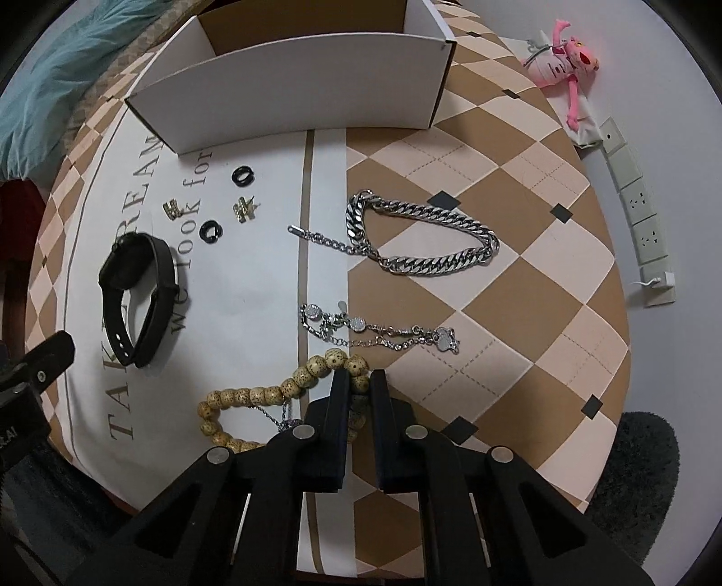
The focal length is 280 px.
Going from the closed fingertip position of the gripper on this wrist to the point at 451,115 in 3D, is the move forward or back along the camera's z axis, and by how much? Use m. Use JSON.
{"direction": "forward", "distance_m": 0.021}

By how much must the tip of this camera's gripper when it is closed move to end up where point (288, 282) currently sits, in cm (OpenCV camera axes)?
(-3.6, -4.9, 0.7)

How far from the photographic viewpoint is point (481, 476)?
58mm

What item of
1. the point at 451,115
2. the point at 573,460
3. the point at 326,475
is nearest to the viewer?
the point at 326,475

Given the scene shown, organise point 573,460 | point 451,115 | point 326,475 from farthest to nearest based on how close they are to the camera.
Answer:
point 451,115 > point 573,460 > point 326,475

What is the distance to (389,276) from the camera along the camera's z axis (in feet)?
0.45

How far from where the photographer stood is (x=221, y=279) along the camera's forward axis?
0.450 feet

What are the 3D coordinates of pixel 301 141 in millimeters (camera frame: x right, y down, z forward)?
(-35, -102, 148)

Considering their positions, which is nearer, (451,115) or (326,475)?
(326,475)

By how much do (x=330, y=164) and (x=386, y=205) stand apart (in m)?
0.04

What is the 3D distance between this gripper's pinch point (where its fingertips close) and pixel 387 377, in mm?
13

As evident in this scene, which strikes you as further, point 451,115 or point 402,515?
point 451,115

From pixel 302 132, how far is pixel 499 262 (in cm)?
14.2

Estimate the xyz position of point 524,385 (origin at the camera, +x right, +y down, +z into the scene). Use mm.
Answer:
(86, 41, 122)

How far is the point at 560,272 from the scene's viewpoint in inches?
5.17

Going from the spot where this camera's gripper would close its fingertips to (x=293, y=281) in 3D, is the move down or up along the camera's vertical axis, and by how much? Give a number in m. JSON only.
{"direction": "up", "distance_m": 0.049}

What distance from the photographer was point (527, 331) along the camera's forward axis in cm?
12.8

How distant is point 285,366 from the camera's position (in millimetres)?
131

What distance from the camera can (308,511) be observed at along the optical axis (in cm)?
11.8

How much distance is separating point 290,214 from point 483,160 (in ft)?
0.40

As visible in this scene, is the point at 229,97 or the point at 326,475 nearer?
the point at 326,475

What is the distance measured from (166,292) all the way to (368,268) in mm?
110

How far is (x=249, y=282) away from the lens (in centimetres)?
13.7

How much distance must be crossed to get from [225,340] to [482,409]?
0.14 m

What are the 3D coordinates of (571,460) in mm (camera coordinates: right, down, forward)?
(121, 88, 105)

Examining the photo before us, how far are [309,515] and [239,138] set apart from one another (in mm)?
233

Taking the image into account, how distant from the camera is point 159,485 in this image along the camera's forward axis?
120mm
